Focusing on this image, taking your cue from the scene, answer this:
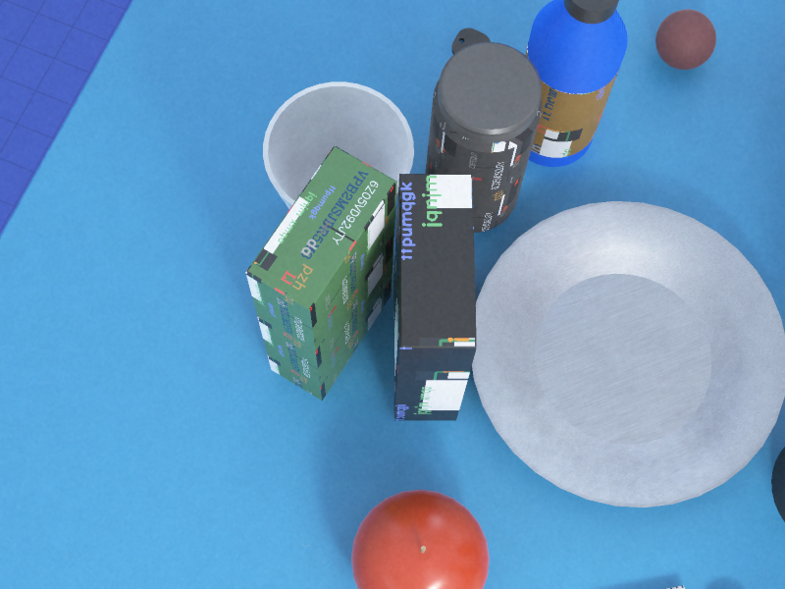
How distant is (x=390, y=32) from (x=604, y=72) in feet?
0.646

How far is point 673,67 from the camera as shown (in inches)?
34.36

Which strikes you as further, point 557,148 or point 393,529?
point 557,148

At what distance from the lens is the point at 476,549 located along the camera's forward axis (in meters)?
0.720

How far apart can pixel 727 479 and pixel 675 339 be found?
97 mm

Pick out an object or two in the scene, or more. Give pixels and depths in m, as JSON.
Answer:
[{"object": "box", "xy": [326, 272], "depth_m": 0.641}, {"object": "plate", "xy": [629, 354], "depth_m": 0.816}]

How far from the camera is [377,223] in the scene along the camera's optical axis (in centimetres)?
66.9

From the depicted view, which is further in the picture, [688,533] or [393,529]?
[688,533]

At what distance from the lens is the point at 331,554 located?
77.7cm

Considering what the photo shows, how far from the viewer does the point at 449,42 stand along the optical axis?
89.0 centimetres

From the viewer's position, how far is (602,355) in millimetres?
816

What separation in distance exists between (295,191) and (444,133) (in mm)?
150

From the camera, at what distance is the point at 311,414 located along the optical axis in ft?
2.638

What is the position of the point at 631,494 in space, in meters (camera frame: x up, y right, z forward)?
(-0.118, 0.142, 0.771)

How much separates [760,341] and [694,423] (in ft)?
0.218

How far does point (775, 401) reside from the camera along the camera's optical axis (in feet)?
2.587

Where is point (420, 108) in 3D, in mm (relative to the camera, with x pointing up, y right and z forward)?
(125, 19, 873)

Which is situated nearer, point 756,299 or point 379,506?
point 379,506
